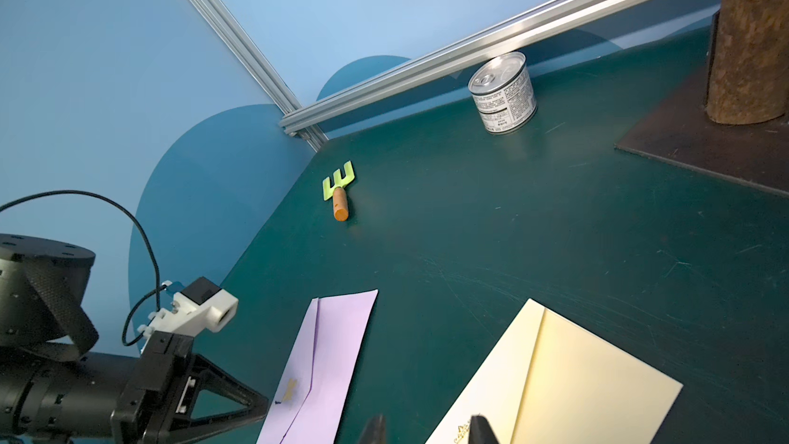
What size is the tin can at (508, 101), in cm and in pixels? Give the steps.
Physical size ≈ 9.8 cm
Edge pixels: (491, 60), (519, 126)
Size in pixels = √((519 − 491)² + (126 − 60)²) = 72 px
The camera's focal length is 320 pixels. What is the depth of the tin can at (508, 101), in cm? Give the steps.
Depth = focal length × physical size ÷ size in pixels = 320 × 9.8 ÷ 72 = 43.6 cm
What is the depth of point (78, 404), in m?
0.225
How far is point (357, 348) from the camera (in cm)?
34.7
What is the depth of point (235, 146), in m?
0.664
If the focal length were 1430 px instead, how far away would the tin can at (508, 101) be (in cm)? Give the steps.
Depth = focal length × physical size ÷ size in pixels = 1430 × 9.8 ÷ 72 = 194.6 cm
